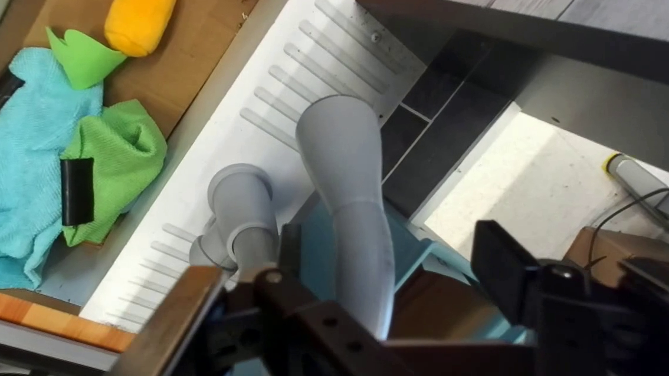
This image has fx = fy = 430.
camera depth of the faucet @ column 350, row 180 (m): 0.165
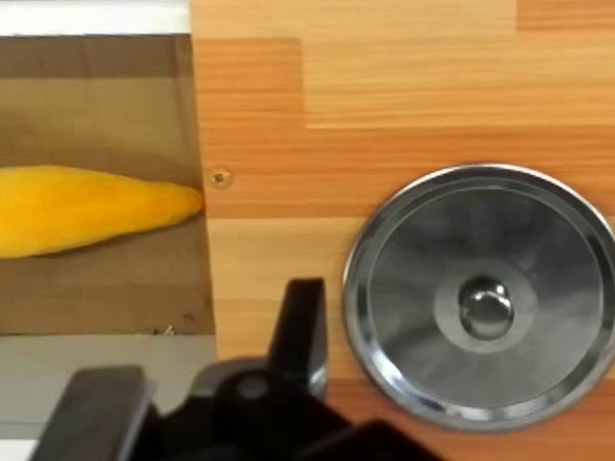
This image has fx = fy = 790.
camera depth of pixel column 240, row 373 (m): 0.117
